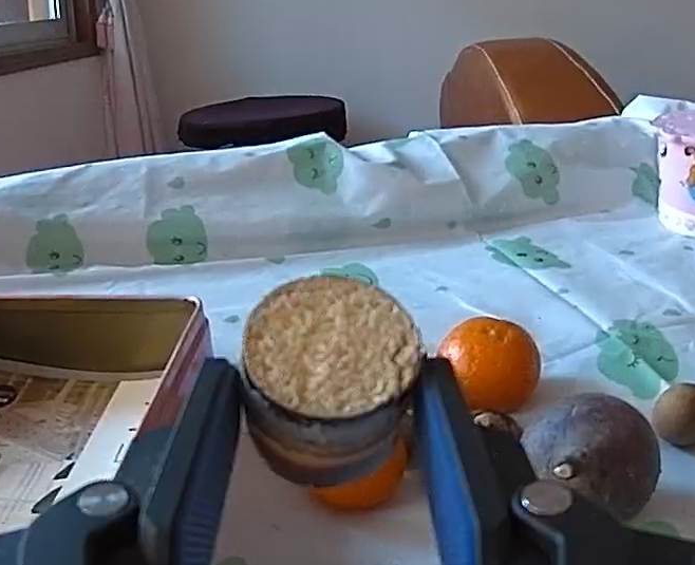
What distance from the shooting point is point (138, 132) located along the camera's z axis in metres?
2.294

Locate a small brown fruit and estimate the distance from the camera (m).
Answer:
(684, 413), 0.231 m

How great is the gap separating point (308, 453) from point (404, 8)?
2.523 meters

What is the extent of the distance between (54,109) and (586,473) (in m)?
2.128

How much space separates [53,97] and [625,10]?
7.269 feet

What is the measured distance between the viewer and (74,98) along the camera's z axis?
2057 mm

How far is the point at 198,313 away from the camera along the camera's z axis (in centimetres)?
27.2

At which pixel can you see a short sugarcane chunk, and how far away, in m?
(331, 363), 0.114 m

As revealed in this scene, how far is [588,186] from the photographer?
50.9cm

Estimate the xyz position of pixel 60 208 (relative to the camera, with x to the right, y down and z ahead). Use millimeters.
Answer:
(-212, -51, 443)

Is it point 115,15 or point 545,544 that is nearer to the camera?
point 545,544

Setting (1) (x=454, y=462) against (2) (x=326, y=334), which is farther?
(2) (x=326, y=334)

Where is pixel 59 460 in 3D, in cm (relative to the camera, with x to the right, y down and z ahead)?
(-11.9, 7.7, 24.6)

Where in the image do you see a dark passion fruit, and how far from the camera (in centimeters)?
(593, 453), 18.4 centimeters

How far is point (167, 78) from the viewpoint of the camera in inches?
98.92

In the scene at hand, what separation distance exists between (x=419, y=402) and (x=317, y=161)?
40.4 cm

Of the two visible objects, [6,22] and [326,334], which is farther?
[6,22]

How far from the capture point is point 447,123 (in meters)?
2.174

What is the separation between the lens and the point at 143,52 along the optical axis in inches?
89.47

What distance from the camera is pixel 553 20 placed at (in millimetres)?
2343
